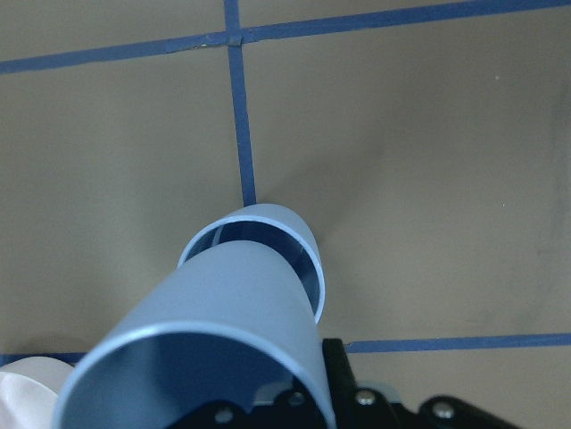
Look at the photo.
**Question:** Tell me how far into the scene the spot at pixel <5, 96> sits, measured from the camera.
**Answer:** 308mm.

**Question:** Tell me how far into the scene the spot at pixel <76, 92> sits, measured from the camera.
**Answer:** 302mm.

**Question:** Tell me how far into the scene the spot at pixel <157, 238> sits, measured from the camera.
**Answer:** 317mm.

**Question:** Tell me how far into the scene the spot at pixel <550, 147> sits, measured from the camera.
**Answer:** 276mm.

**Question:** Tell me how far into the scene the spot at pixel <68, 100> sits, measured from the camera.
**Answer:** 304mm.

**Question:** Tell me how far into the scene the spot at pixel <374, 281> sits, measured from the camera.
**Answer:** 306mm.

